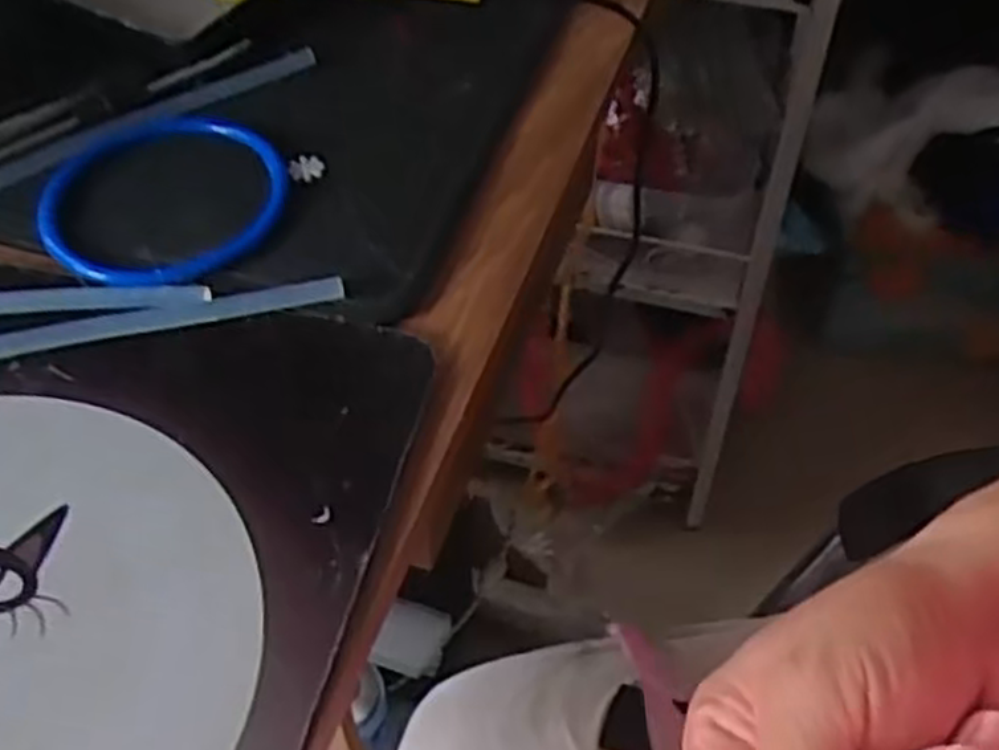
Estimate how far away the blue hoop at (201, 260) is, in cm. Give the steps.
Endpoints: (36, 227), (290, 181)
Real size ≈ 9.6 cm
Size in pixels = √((290 - 36)² + (227 - 181)²) = 258 px
Focal length ≈ 1020 px
Distance = focal length × real size / size in pixels = 1020 × 9.6 / 258 = 38.0 cm
